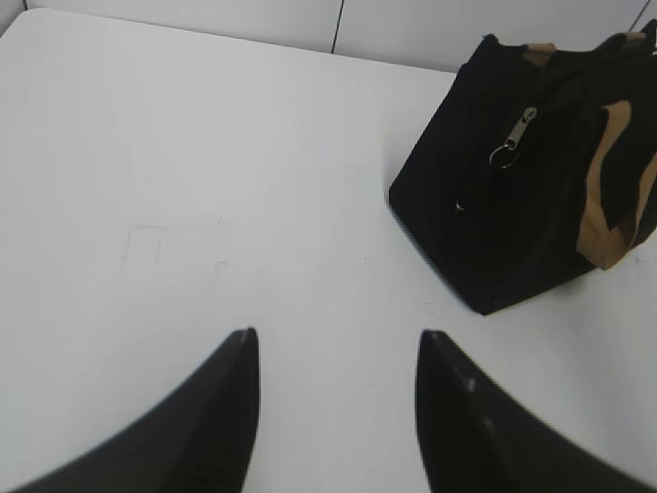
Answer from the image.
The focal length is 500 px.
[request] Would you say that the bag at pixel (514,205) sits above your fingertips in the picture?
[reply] yes
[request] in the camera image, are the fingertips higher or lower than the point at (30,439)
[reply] higher
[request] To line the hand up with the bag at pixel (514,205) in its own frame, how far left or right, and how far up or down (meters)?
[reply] 0.13 m right, 0.04 m down
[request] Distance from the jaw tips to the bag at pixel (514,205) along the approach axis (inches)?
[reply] 10 in
